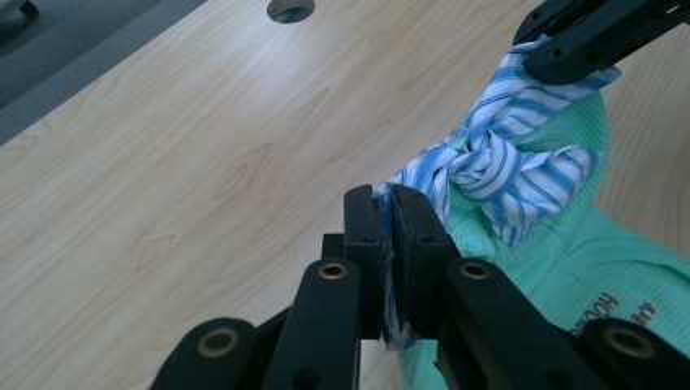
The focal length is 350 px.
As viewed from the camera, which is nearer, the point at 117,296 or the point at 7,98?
the point at 117,296

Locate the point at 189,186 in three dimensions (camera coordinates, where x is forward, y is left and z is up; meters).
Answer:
(0.267, 0.118, 0.007)

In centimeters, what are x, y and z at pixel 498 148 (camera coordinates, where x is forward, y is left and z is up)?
(10.5, -4.6, 1.4)

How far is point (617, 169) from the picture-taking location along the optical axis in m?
0.249

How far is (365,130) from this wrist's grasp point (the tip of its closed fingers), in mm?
176

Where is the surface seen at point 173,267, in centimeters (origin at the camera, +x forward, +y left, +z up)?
(23.8, 11.7, -4.9)

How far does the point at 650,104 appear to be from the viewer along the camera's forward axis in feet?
0.889

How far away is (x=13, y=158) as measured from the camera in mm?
292

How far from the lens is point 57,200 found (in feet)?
0.884

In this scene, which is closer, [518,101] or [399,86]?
[518,101]

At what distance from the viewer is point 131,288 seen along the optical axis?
234 millimetres

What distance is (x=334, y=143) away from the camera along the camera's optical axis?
0.276m

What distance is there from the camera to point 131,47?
1.152 m

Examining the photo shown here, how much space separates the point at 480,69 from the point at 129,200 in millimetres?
303

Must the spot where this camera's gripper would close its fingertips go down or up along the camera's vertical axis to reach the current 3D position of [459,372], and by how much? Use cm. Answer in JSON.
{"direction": "down", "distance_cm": 2.5}

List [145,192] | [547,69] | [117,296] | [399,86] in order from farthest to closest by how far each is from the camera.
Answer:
[399,86], [145,192], [117,296], [547,69]

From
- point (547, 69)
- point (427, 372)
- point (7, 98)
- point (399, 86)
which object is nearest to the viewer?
point (547, 69)

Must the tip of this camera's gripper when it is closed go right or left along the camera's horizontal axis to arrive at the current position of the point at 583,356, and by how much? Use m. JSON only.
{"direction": "right", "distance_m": 0.028}

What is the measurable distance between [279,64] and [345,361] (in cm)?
31.1

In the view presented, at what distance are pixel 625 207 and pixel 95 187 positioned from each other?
385 mm

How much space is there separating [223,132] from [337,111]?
0.311 feet

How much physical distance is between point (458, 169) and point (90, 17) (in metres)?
1.601

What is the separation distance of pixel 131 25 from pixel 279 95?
1235mm

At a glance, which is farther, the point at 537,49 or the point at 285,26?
the point at 285,26

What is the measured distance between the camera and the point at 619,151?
0.837 ft

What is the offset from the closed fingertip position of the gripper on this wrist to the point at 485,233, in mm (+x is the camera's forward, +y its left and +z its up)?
(17, -42, -7)

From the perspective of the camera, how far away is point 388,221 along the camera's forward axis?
0.312ft
